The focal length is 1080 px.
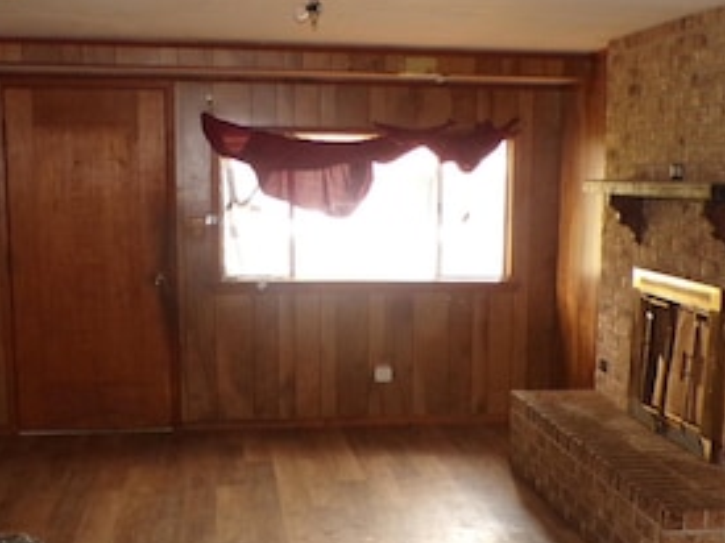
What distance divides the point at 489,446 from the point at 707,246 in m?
2.15

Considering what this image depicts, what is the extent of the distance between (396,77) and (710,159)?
87.4 inches

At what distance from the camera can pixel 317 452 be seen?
19.7 feet

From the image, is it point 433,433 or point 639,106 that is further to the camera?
point 433,433

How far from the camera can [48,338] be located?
20.9 feet

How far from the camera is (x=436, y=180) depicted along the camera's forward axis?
664cm

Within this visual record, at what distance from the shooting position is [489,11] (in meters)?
4.74

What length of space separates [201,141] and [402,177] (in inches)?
47.7

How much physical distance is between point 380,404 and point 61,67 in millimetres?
2663

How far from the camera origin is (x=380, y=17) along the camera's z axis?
16.3ft

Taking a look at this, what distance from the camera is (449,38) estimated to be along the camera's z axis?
566 cm

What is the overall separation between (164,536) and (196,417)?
1884mm

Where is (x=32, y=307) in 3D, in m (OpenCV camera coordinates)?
(-1.91, 0.22, 6.36)

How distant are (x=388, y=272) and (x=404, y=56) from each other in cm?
130

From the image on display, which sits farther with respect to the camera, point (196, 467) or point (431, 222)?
point (431, 222)

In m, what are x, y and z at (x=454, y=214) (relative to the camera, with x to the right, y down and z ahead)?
(0.58, -0.34, 6.69)

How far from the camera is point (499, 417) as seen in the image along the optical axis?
264 inches

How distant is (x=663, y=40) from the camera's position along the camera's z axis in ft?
16.3

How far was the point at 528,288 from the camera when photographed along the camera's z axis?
666cm

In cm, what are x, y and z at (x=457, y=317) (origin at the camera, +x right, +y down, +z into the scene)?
(59, 29, 661)
